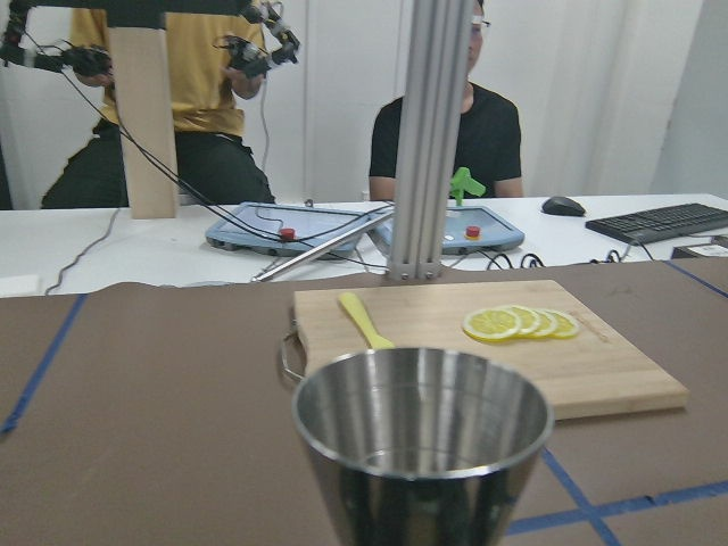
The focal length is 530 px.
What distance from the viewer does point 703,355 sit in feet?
1.805

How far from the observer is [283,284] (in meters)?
0.662

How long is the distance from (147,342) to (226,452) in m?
0.186

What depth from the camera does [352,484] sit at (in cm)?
8.6

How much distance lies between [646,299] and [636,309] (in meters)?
0.041

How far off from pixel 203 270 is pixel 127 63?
1.556 ft

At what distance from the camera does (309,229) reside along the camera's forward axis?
3.513 ft

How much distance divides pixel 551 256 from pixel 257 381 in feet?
2.556

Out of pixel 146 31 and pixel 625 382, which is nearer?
pixel 625 382

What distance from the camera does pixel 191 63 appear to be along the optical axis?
147.4 centimetres

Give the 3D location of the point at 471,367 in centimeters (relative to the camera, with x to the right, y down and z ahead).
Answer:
(2.6, 2.2, 12.9)

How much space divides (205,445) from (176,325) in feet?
0.629

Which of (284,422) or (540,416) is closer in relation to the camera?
(540,416)

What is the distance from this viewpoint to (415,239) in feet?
2.151

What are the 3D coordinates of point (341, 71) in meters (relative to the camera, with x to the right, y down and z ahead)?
(-0.104, -0.933, 2.408)

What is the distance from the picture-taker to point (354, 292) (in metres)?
0.606

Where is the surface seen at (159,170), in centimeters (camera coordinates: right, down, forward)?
(-44.0, -22.8, 113.8)

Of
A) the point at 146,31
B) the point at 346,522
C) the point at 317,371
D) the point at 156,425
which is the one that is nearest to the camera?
the point at 346,522

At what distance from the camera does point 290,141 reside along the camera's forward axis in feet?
8.147

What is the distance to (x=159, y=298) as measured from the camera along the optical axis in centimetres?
61.2

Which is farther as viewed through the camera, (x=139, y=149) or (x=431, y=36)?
(x=139, y=149)

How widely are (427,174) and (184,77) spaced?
112.2cm

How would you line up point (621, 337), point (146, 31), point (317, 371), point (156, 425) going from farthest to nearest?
point (146, 31) → point (621, 337) → point (156, 425) → point (317, 371)
